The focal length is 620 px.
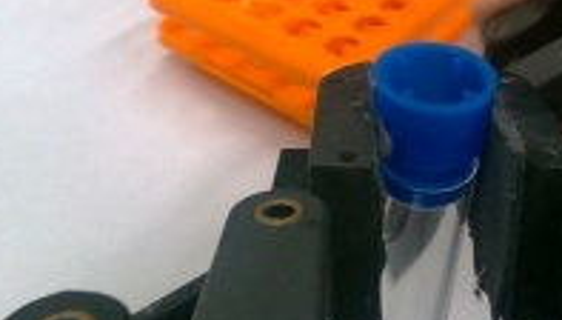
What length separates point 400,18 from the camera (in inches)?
10.95

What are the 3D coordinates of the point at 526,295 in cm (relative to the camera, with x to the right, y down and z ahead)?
(3.4, 1.8, 8.3)

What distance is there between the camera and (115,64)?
0.33m

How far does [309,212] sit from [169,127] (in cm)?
23.1

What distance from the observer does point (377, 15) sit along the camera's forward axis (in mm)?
279

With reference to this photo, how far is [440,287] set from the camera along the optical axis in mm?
114

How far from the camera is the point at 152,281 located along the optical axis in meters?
0.24

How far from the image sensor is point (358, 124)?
90 mm

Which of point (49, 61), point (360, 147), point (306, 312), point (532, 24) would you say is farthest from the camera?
point (49, 61)

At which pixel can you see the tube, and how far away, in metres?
(423, 238), 0.109 metres

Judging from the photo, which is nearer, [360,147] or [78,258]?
[360,147]

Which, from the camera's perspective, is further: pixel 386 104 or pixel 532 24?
pixel 532 24

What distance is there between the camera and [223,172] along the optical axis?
0.28 m

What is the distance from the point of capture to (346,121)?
3.59 inches

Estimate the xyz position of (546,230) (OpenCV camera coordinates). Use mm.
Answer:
(35, 9, 78)

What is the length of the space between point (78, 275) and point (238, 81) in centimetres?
11.1

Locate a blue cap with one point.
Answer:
(435, 98)

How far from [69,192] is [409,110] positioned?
8.21 inches

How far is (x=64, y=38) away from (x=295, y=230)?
1.011 feet
